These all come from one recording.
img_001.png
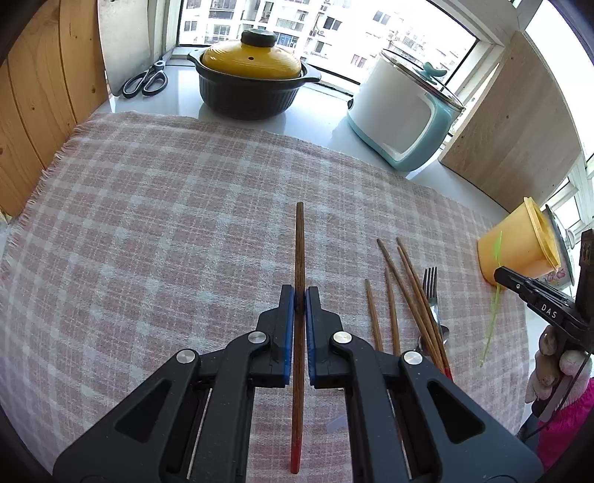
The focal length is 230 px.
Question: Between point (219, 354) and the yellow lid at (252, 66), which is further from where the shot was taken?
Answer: The yellow lid at (252, 66).

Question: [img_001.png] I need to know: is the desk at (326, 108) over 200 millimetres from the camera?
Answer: Yep.

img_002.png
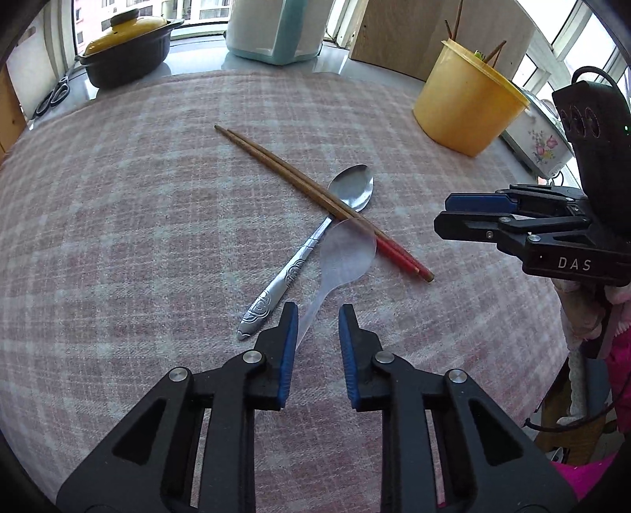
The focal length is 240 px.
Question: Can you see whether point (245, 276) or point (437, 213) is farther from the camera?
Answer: Point (437, 213).

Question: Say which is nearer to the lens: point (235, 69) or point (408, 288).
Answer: Point (408, 288).

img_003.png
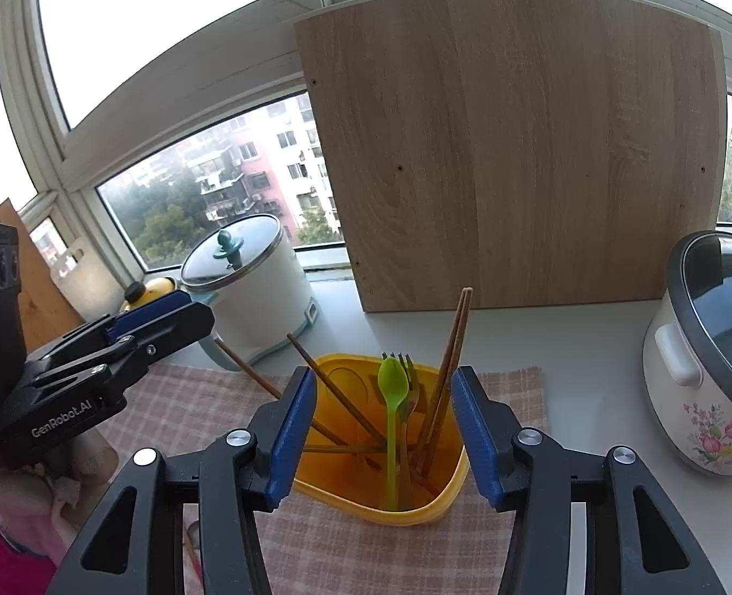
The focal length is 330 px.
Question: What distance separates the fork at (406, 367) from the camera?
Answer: 237 millimetres.

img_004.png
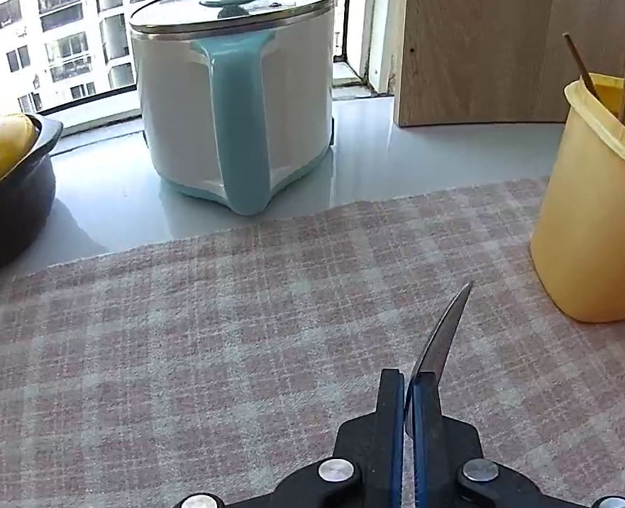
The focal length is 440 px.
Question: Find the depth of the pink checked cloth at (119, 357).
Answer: 253 millimetres.

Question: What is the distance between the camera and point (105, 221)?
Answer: 350 millimetres.

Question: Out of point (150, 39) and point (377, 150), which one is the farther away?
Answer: Point (377, 150).

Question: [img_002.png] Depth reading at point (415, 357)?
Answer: 150 millimetres.

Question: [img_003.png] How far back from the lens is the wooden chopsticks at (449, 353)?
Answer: 213 millimetres.

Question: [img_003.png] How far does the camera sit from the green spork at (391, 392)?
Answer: 248 millimetres.

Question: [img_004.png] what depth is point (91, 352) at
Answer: 256 millimetres.

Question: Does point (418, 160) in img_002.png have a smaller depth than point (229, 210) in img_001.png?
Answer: Nope.

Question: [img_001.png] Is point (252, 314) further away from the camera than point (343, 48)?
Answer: Nope.

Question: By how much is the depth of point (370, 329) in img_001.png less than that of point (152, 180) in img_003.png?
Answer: 369 millimetres.

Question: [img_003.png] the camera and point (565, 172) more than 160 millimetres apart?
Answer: Yep.

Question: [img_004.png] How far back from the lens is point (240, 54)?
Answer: 242 millimetres.

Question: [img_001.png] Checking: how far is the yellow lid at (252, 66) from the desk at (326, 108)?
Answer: 193 millimetres.

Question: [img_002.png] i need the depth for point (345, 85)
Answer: 300 millimetres.

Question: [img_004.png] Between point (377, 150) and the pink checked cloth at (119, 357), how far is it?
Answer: 292 millimetres.

